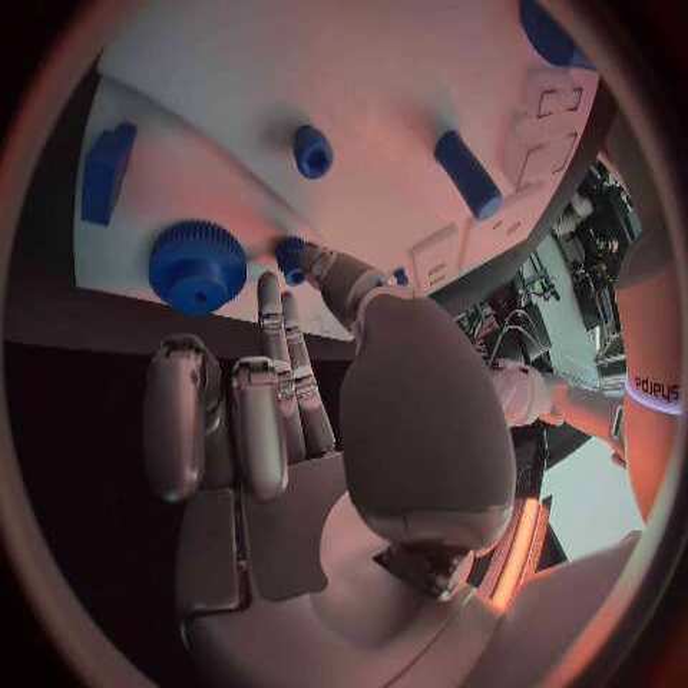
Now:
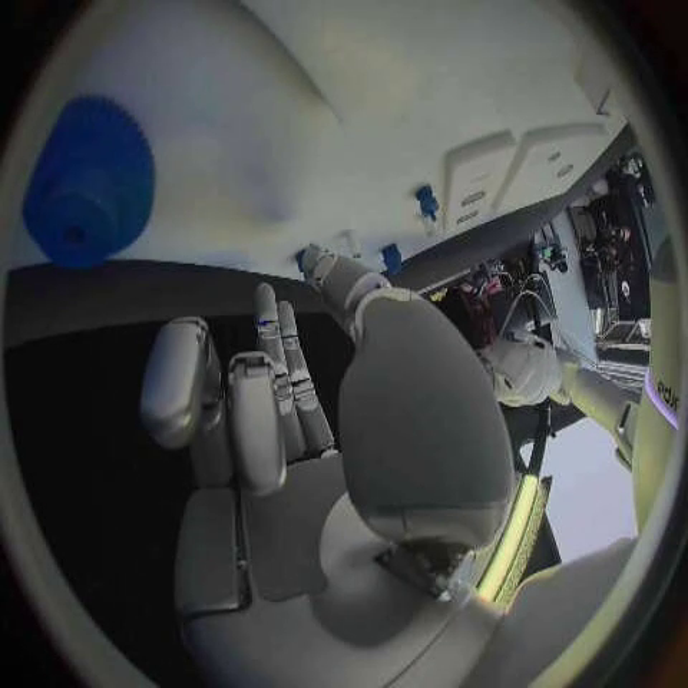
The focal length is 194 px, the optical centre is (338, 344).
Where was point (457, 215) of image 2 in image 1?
[428, 281]
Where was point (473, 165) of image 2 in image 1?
[430, 251]
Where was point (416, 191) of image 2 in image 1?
[393, 271]
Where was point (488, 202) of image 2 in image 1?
[452, 267]
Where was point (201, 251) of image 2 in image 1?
[249, 313]
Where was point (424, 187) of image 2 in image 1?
[399, 268]
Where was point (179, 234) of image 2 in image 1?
[239, 302]
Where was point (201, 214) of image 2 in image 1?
[256, 292]
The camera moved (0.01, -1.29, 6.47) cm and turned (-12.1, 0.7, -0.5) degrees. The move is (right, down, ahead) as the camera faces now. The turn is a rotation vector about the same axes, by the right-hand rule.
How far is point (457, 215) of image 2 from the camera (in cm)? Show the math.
Same point in image 1: (428, 281)
Lens distortion: too large to triangulate
Depth by eye ≈ 15.4 cm
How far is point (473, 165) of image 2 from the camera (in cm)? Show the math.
Same point in image 1: (430, 251)
Lens distortion: too large to triangulate
Depth by eye ≈ 8.8 cm
